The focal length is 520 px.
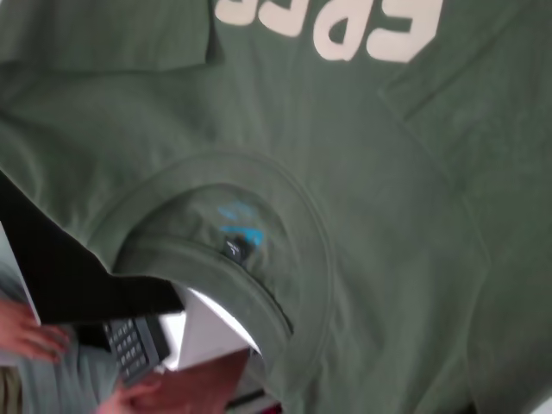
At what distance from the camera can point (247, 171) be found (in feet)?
1.059

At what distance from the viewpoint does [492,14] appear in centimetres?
22.6

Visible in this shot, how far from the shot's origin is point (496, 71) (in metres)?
0.231

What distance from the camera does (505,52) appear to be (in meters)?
0.228

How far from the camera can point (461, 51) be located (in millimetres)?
236
